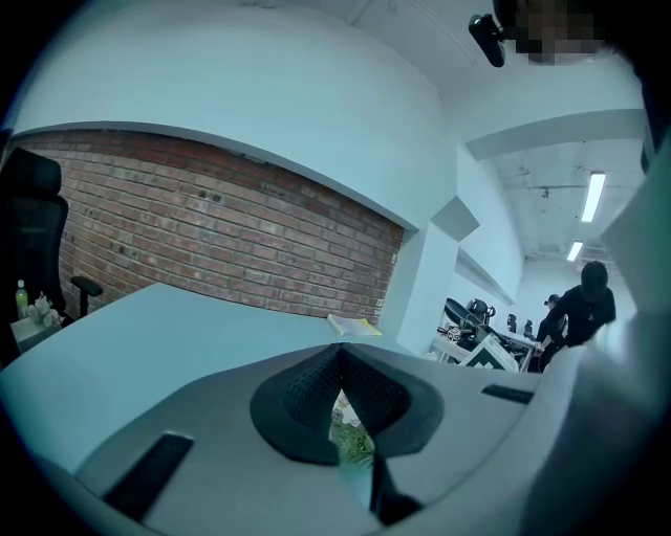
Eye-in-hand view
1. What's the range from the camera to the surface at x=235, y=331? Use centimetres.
45.3 centimeters.
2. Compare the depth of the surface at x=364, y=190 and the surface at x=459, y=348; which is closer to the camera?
The surface at x=364, y=190.
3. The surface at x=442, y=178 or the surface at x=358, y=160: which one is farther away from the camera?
The surface at x=442, y=178.
